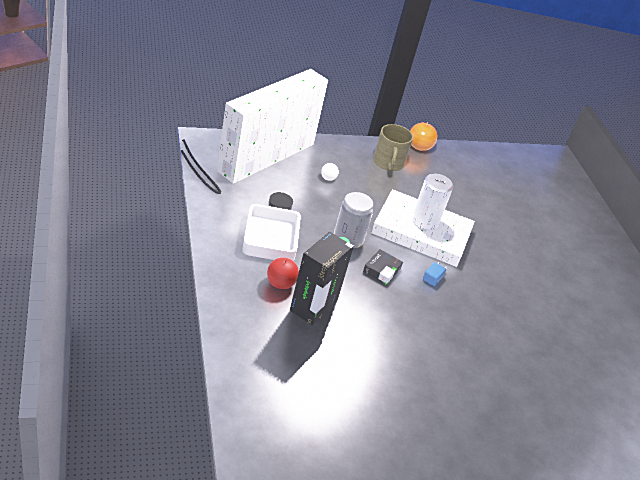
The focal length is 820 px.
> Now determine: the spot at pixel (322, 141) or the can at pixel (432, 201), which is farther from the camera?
The spot at pixel (322, 141).
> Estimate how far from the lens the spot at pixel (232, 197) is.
1.93 m.
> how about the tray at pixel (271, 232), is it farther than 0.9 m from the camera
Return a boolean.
True
